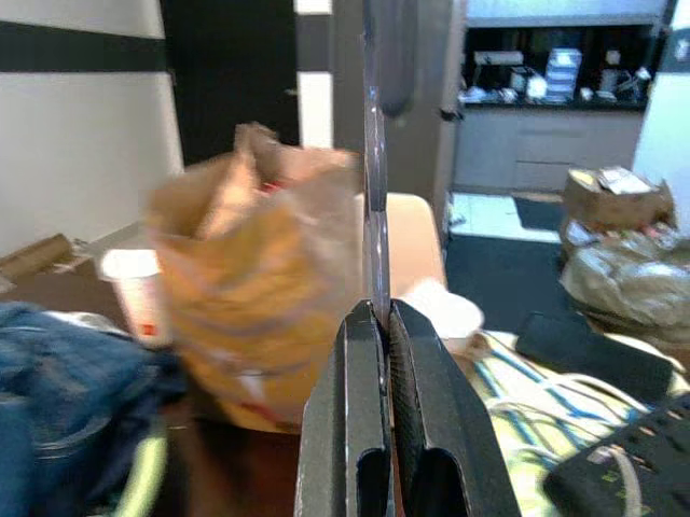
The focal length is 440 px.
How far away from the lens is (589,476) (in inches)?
12.85

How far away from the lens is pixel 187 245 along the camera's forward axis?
0.329 metres

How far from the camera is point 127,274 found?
1.895 ft

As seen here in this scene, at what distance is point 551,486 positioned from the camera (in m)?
0.336

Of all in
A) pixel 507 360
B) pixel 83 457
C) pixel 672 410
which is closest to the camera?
pixel 83 457

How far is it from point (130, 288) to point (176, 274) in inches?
10.73

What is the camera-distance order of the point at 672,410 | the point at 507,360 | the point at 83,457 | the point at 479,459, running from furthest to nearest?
the point at 507,360 → the point at 672,410 → the point at 83,457 → the point at 479,459

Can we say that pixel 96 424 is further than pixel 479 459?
Yes

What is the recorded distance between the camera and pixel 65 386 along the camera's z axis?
33.5 cm

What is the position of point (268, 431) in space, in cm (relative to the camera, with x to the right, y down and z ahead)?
(-7.5, 18.0, 44.6)

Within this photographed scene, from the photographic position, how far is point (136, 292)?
0.577 m

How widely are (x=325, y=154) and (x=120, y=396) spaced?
294mm

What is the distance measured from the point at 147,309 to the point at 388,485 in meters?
0.584

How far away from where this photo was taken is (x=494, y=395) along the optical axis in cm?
47.6

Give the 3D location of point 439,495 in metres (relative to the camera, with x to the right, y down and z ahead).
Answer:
(0.015, 0.037, 0.068)

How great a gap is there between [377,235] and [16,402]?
347 millimetres

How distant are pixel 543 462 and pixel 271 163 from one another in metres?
0.391

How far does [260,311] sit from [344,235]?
4.88 inches

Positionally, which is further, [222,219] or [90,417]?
[222,219]

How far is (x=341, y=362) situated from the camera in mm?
84

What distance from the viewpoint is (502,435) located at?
1.404 feet

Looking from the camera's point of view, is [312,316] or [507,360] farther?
[507,360]

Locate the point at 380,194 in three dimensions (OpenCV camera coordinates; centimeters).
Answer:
(0.9, -1.4, 10.3)
